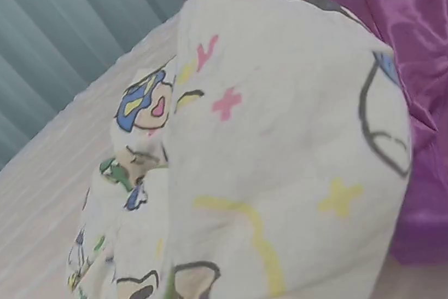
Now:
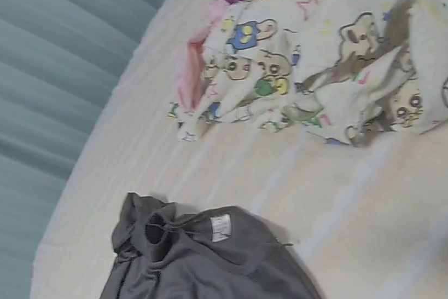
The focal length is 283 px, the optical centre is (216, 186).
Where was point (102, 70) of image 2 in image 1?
[73, 71]
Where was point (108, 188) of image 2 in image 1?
[7, 242]
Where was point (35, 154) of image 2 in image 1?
out of view
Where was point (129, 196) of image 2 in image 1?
out of view
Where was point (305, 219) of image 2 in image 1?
out of view
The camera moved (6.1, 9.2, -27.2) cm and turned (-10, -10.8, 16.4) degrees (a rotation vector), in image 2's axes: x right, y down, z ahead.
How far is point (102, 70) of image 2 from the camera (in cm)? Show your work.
In image 1: (73, 71)
Lens distortion: too large to triangulate
Estimated depth: about 141.8 cm
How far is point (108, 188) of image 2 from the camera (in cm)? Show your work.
In image 1: (7, 242)
Lens distortion: too large to triangulate
Estimated depth: about 72.9 cm
